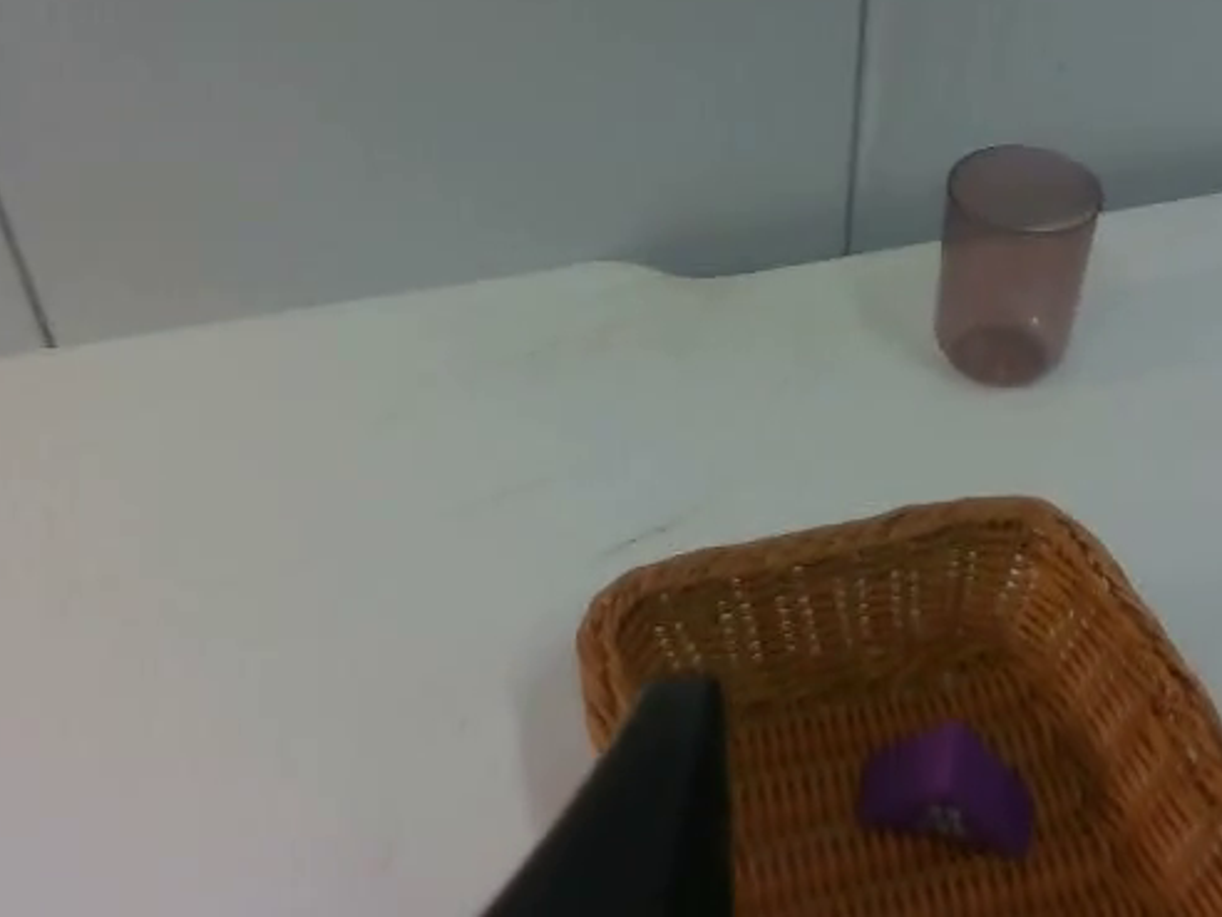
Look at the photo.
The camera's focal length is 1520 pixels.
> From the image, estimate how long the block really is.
2.4 in
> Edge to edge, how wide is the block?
1.7 in
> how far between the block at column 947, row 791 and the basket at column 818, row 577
3.6 in
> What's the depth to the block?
20.6 in
